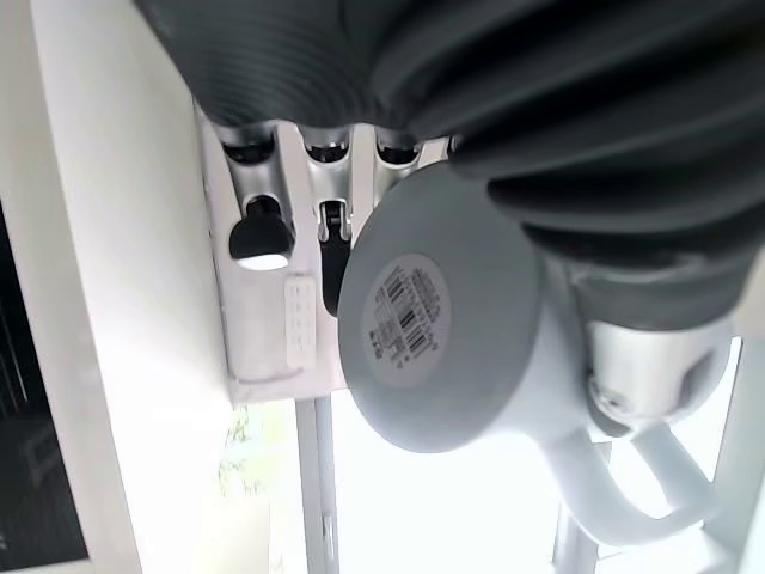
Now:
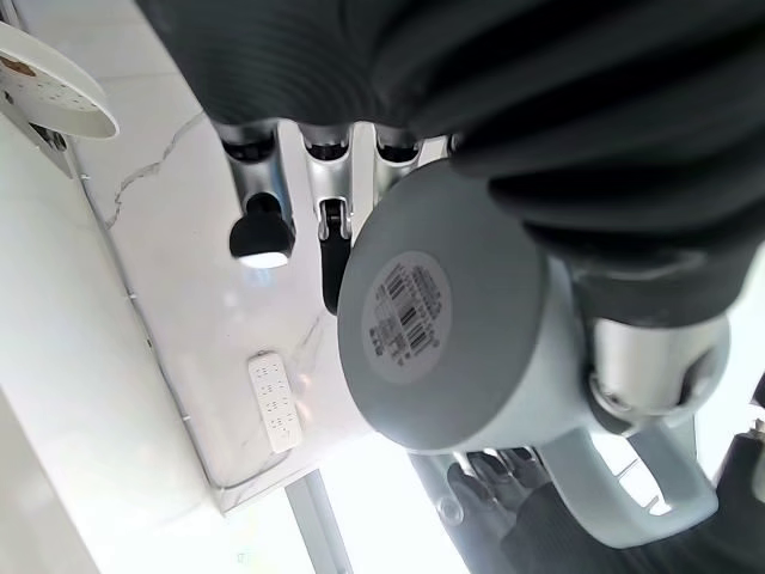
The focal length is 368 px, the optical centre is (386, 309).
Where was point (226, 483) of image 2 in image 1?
[241, 377]
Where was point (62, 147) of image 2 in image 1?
hidden
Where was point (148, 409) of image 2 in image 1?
[181, 268]
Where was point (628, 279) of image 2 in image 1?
on the gripper
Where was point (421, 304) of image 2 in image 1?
moved
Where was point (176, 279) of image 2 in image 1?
hidden
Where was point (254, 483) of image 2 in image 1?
[265, 386]
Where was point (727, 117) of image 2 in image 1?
on the gripper
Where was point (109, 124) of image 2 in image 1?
hidden
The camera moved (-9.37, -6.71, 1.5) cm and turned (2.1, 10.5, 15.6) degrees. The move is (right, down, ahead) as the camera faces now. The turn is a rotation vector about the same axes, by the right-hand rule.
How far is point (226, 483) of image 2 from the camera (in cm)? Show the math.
In image 1: (241, 377)
Lens distortion: small
Corrected for the turn = (241, 377) rotated by (-2.1, -10.5, -15.6) degrees = (184, 448)
Parallax in x = 184 − 226 = -42 px
Pixels from centre = 184 − 386 = -202 px
Depth = (focal length × move right − pixels from centre × move ahead) / parallax = (368 × (-9.37) − (-202) × 1.5) / (-42) = (-3448.16 − (-303)) / (-42) = -3145.16 / (-42) = 74.9 cm
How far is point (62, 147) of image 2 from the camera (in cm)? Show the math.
In image 1: hidden, so can't triangulate
Depth ≈ 50.4 cm
